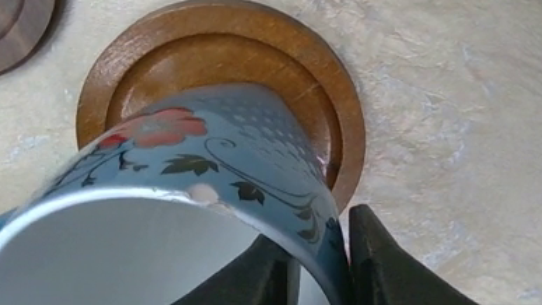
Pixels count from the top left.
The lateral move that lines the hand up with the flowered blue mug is 0.022 meters to the left.
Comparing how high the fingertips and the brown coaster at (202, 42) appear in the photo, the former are lower.
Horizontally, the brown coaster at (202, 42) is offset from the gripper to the left.
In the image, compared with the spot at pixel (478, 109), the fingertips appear lower.
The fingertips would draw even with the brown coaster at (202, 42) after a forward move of 0.071 meters.
